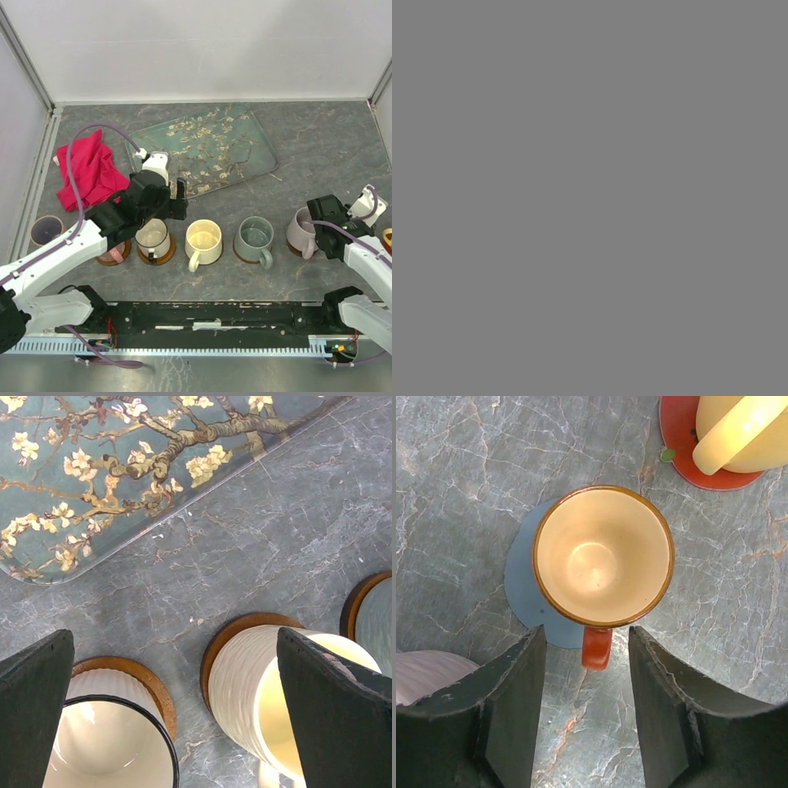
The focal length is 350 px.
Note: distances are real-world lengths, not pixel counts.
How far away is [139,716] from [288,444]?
0.268 m

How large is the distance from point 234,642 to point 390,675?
0.127m

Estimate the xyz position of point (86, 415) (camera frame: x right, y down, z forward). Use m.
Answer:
(-0.088, -0.143, 0.280)

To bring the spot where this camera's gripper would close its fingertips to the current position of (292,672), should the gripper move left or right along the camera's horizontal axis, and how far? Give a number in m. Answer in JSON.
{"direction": "right", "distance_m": 0.045}

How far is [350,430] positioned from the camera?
337 mm

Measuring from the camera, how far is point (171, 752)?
18.6 centimetres

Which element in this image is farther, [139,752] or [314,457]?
[314,457]

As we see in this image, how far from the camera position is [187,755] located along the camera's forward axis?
0.956 ft

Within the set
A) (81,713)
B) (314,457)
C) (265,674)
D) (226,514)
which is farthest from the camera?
(314,457)

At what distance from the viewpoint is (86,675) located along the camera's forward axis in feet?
0.792

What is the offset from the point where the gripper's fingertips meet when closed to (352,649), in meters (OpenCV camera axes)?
(0.106, 0.017, 0.075)

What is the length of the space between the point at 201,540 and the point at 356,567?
148 mm

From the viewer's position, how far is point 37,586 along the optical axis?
272mm

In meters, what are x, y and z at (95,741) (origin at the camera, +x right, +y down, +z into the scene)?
(-0.077, 0.114, 0.264)

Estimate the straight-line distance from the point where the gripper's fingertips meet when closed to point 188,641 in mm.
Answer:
149

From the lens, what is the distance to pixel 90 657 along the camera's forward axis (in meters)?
0.276

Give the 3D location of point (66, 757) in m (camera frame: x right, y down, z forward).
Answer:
(-0.097, 0.124, 0.256)

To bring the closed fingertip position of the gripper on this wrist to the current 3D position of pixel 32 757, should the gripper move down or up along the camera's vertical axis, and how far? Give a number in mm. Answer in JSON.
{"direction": "down", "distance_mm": 31}

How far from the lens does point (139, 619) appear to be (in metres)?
0.288

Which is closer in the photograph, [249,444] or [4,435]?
[4,435]

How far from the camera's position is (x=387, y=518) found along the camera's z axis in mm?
341

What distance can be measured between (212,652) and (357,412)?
26.5 cm

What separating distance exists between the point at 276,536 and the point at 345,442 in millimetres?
115

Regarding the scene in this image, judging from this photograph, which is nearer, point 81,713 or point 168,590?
point 81,713

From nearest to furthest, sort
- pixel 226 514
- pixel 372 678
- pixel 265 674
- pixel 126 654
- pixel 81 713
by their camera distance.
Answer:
pixel 372 678
pixel 265 674
pixel 81 713
pixel 126 654
pixel 226 514

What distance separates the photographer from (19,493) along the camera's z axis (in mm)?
268

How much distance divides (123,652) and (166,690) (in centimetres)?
4.6
